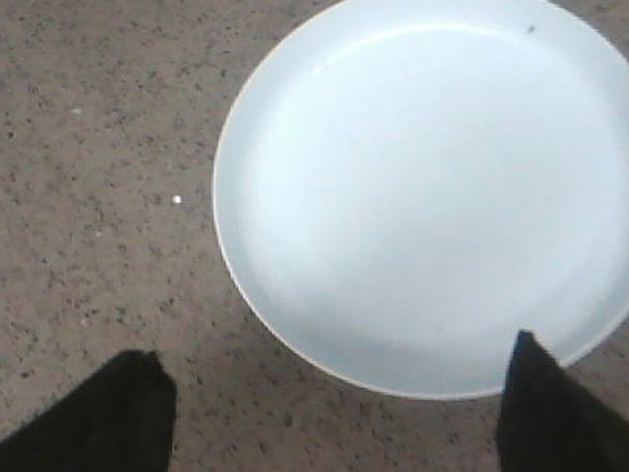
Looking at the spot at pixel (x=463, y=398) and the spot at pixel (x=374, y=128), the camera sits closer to the spot at pixel (x=463, y=398).
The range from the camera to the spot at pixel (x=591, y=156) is 31.6 centimetres.
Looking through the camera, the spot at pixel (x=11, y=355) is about 32.5 centimetres away.
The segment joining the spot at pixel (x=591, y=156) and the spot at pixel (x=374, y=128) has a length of 9.3 centimetres.
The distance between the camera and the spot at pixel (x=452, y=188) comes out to 32.0 centimetres.
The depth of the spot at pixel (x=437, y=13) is 33.7 centimetres.
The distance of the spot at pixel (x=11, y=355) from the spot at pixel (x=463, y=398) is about 18.9 centimetres.
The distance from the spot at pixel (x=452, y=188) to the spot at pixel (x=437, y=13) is 8.2 centimetres.
